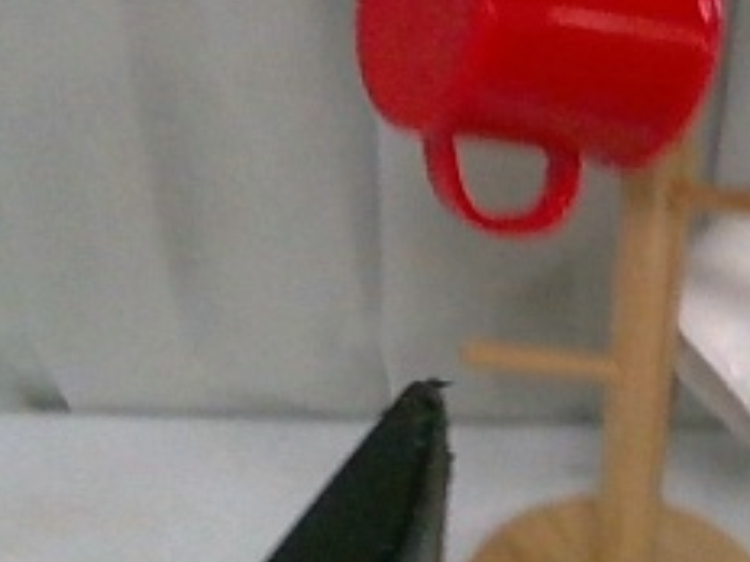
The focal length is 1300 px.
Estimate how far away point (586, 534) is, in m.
0.510
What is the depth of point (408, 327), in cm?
51.9
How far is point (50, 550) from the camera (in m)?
0.512
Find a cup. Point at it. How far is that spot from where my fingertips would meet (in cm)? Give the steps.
Where the fingertips would meet: pixel (650, 395), depth: about 10.2 cm
Cup: pixel (547, 20), depth: about 30.0 cm
Ahead = object depth - fingertip depth = 30.0 - 10.2 = 19.8 cm
Right of the fingertips: about -0.6 cm
Down from the fingertips: about -4.5 cm
Straight-line distance = sqrt(ahead^2 + right^2 + down^2) = sqrt(19.8^2 + (-0.6)^2 + (-4.5)^2) = 20.3 cm
